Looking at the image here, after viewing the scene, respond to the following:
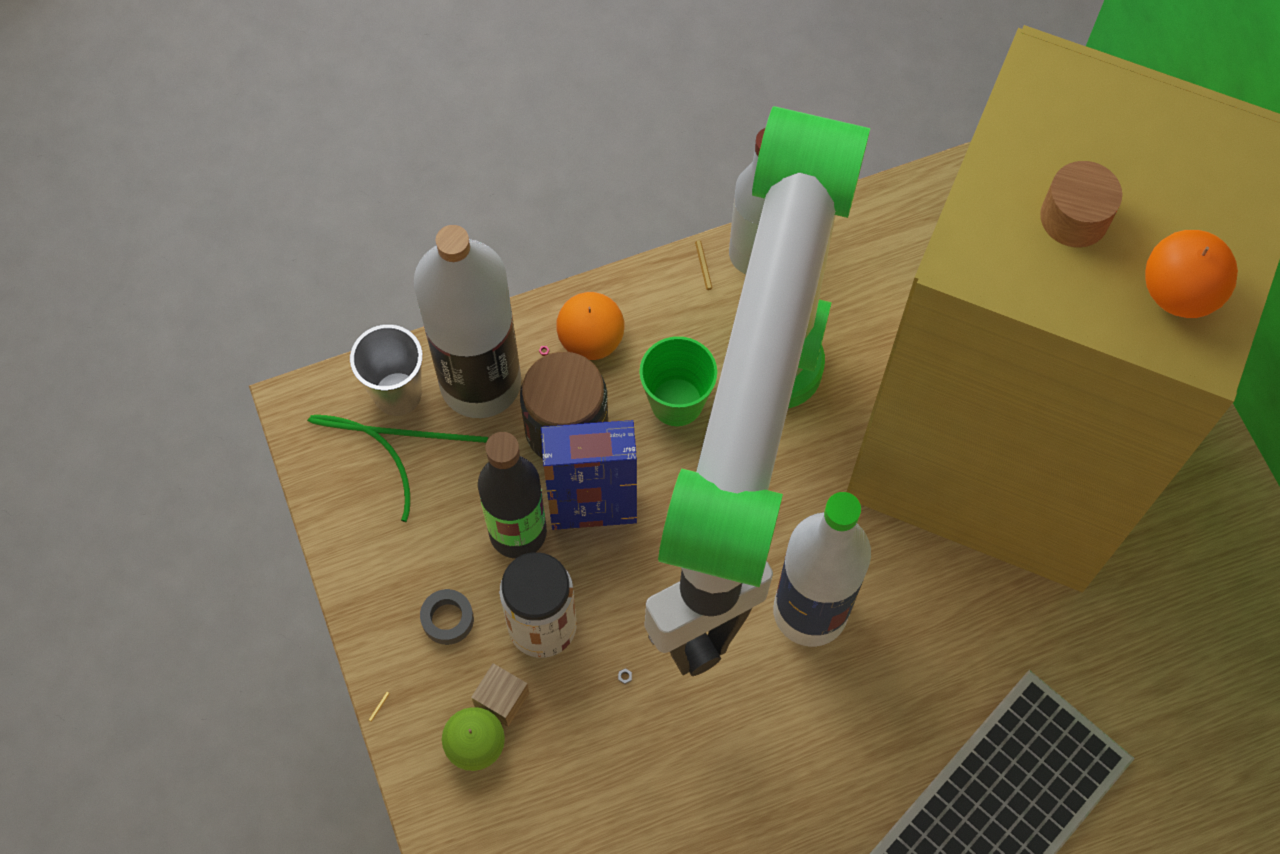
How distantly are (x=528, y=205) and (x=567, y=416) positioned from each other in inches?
45.66

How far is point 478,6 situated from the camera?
9.800 feet

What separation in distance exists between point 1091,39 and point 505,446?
80.8cm

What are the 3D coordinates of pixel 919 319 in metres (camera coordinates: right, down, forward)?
(0.227, -0.087, 1.417)

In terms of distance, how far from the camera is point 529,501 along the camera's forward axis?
5.457 feet

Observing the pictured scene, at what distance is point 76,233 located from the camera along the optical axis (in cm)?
281.5

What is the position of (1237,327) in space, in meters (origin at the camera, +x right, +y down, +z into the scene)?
(0.463, -0.077, 1.353)

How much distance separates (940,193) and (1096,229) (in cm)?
61.2

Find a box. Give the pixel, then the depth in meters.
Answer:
(590, 474), 1.665 meters

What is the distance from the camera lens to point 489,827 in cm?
168.5

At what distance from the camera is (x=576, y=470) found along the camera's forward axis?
1.652 metres

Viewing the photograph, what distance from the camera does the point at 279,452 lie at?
6.020ft

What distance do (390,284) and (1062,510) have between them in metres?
1.433

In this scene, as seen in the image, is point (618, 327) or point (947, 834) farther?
point (618, 327)

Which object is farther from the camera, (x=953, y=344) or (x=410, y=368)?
(x=410, y=368)

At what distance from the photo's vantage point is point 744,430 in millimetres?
1302

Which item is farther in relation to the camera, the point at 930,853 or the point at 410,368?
the point at 410,368

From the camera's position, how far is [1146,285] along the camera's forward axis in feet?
4.415
